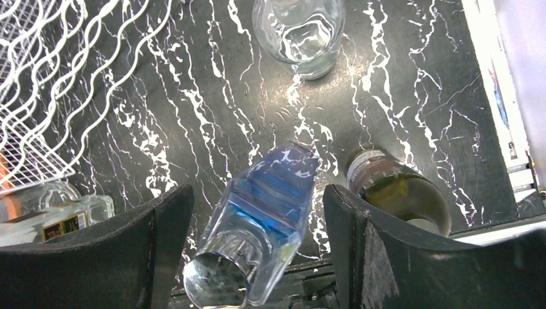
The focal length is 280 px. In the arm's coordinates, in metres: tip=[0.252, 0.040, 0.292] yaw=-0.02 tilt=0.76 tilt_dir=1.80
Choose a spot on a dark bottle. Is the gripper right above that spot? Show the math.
Dark bottle: pixel (389, 185)
Where the gripper would land: (308, 143)
Offset right in the picture ≈ 0.085 m
Offset up in the picture ≈ -0.017 m
Picture right, in the arm's axes = (cos(yaw), sin(yaw)) = (cos(-0.02), sin(-0.02)) = (1.000, -0.020)
Picture up, in the arm's axes = (-sin(yaw), cos(yaw)) = (0.020, 1.000)
Move = offset right × picture right + offset up × picture up = 0.085 × (1.000, -0.020) + (-0.017) × (0.020, 1.000) = (0.085, -0.019) m
Target = tip + move = (0.252, 0.040) + (0.085, -0.019) = (0.337, 0.021) m
Length of the move = √(0.085² + (-0.019)²) = 0.087 m
Lined up (within 0.02 m)? 0.087 ≥ 0.02, so no
